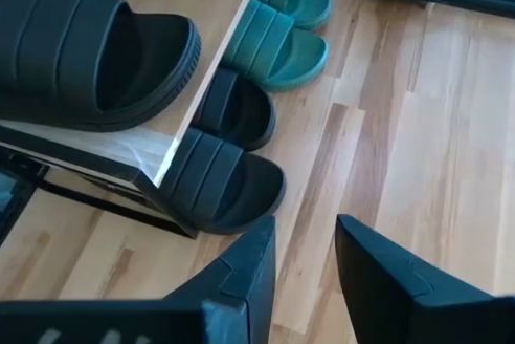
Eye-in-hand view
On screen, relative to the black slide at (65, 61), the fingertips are lower.
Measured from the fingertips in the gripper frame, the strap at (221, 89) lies 3.1 inches left, 0.2 inches up and 12.4 inches forward.
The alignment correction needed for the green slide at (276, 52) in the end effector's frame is 0.5 inches left and 1.7 inches up.
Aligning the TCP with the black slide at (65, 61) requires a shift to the left.
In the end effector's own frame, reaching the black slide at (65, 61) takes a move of 6.1 inches left, 1.8 inches up and 5.7 inches forward.
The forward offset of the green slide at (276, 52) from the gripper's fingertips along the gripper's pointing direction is 14.3 inches.
